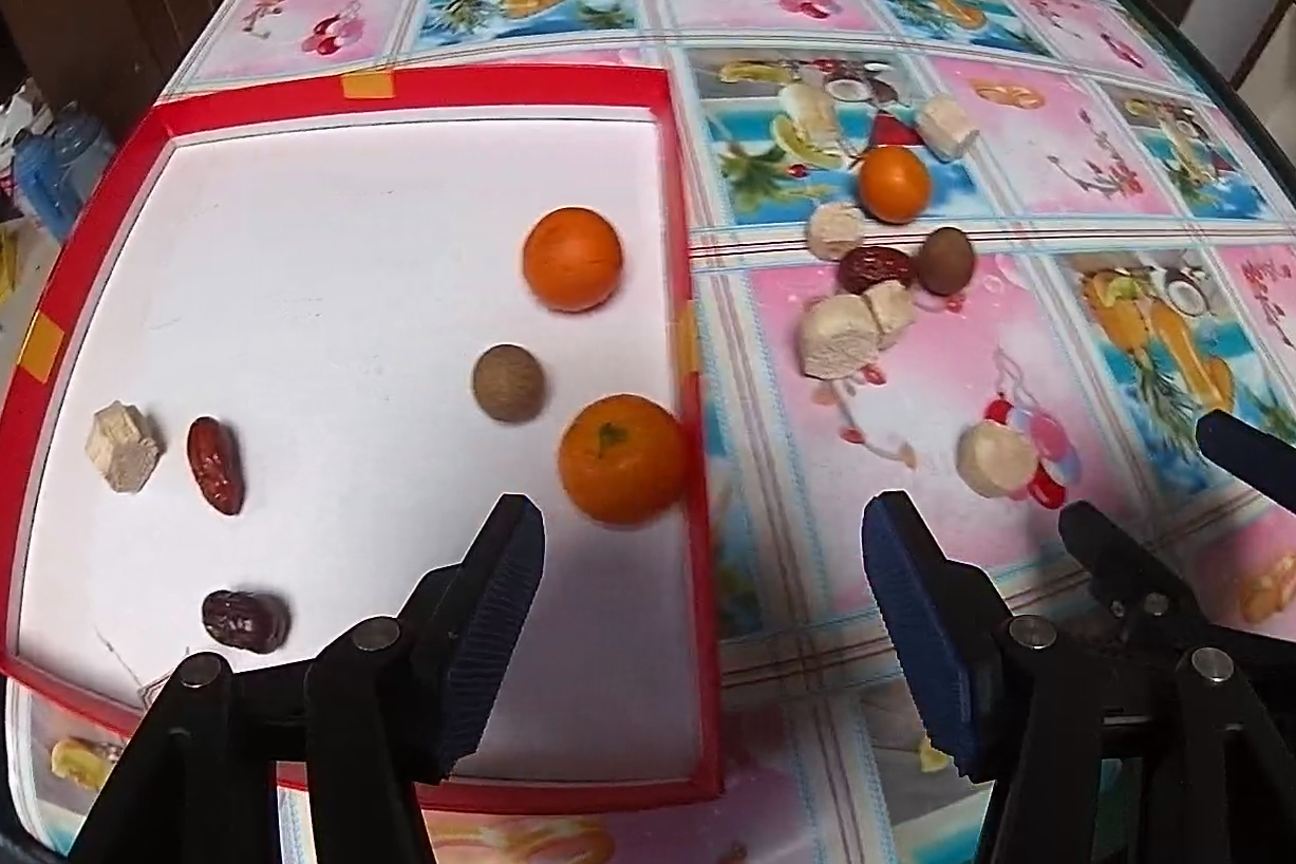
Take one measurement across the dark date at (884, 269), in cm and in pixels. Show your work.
Real size ≈ 2.8 cm
Endpoints: (838, 269), (914, 269)
Apparent size = 914 - 838 = 76 px
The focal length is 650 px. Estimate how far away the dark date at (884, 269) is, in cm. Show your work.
Depth = focal length · real size / apparent size = 650 · 2.8 / 76 = 23.9 cm
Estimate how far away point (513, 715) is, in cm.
14.5
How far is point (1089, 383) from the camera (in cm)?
22.7
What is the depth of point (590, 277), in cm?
19.8
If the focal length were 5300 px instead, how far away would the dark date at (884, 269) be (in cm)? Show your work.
Depth = focal length · real size / apparent size = 5300 · 2.8 / 76 = 195.3 cm
